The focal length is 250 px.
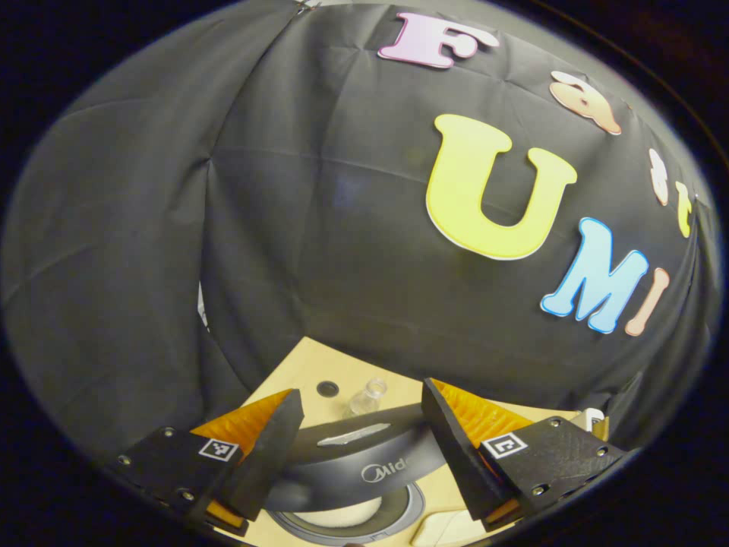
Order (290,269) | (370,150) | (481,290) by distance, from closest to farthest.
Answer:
1. (370,150)
2. (481,290)
3. (290,269)

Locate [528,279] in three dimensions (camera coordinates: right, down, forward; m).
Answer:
(0.426, 0.012, 0.527)

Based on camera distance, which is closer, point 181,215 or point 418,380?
point 181,215

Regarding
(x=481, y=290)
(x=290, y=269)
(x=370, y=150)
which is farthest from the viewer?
(x=290, y=269)

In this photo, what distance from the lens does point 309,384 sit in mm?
571

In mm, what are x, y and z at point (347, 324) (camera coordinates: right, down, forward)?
(-47, 161, 660)

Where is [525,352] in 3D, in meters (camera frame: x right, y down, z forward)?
(0.505, 0.271, 0.599)

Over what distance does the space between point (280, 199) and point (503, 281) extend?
1.981 feet

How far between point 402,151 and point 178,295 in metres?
0.754

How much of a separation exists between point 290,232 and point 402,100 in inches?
18.40

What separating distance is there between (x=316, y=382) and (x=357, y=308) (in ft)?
0.849

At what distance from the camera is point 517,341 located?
59.3 centimetres

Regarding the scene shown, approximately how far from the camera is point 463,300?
0.578 m

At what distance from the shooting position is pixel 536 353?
59.5cm

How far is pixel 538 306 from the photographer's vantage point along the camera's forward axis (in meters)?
0.547

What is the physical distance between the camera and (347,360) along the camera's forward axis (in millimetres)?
683

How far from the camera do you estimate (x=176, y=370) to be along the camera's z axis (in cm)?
60.1

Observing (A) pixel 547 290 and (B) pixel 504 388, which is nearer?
(A) pixel 547 290

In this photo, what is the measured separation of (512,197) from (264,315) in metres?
0.781

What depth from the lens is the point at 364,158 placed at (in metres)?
0.497

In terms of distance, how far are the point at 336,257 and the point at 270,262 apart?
19.3cm

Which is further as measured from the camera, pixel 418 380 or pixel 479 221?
pixel 418 380

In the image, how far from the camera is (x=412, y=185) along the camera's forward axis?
19.84 inches
